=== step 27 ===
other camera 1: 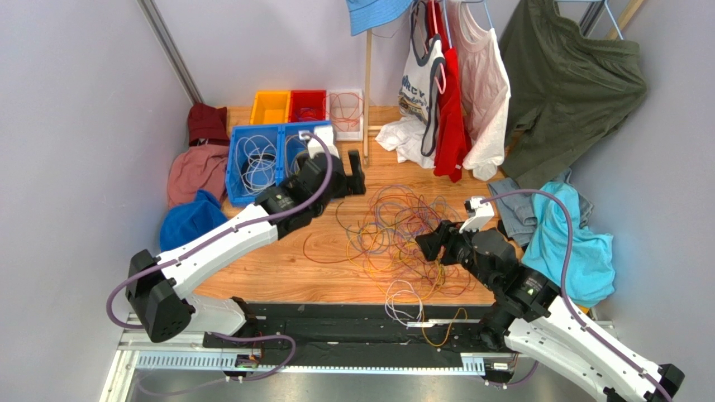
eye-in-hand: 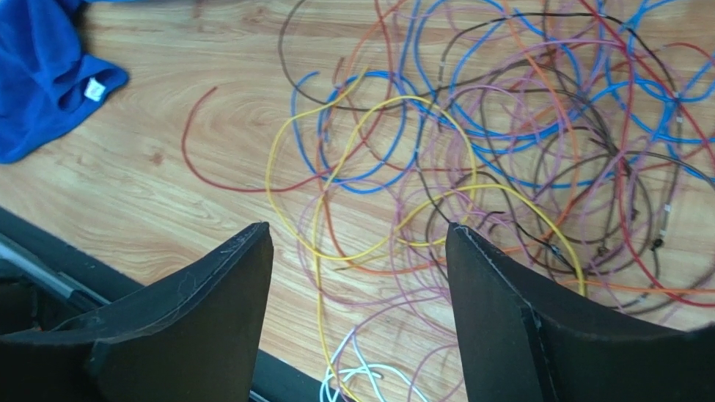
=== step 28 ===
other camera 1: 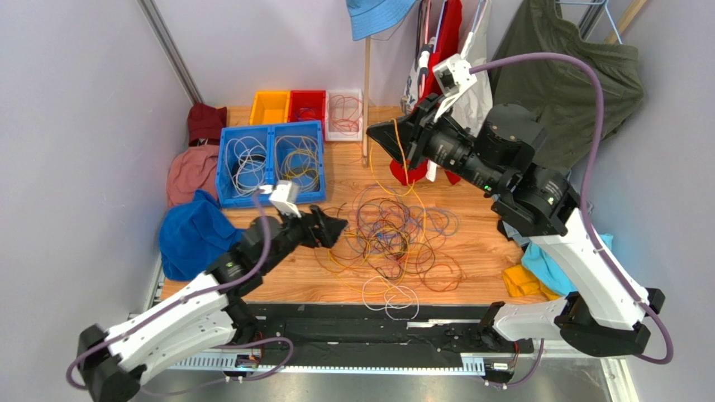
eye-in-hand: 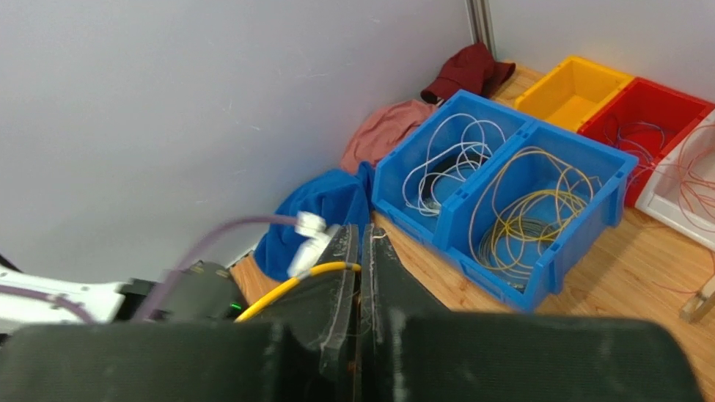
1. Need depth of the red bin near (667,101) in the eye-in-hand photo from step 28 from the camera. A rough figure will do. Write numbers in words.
Seven hundred three millimetres.
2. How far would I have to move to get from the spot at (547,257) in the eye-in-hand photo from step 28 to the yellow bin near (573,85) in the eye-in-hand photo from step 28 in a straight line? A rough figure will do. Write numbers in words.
Four hundred eighteen millimetres.
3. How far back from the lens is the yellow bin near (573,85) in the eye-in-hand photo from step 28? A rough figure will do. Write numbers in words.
Eight hundred thirty-two millimetres.
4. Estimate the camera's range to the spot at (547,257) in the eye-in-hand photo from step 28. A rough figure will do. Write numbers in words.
Five hundred sixty-one millimetres.
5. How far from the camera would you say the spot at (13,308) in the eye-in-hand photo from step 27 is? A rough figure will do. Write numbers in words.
Four hundred sixty-six millimetres.
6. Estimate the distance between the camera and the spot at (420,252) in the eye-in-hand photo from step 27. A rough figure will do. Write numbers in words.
Three hundred twenty-three millimetres.
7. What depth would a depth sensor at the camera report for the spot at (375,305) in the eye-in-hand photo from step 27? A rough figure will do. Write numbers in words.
Three hundred thirty-one millimetres.
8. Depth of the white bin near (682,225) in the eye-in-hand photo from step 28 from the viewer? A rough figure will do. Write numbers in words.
Six hundred nine millimetres.
